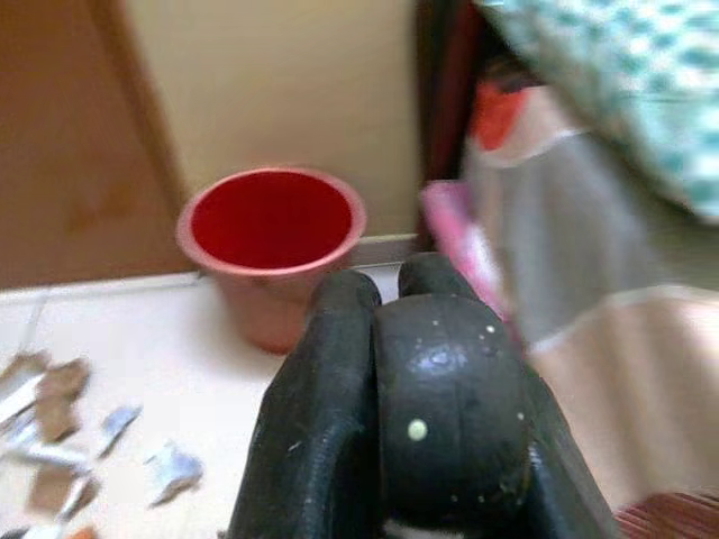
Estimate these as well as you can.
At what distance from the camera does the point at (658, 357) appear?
about 36.0 cm
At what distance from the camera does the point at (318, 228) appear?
about 89.9 cm
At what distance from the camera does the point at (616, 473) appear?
about 40.5 cm
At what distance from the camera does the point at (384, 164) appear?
about 89.9 cm
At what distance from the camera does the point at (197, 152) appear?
about 82.8 cm
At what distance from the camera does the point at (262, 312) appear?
about 79.6 cm
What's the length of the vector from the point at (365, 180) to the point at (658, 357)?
about 64.9 cm
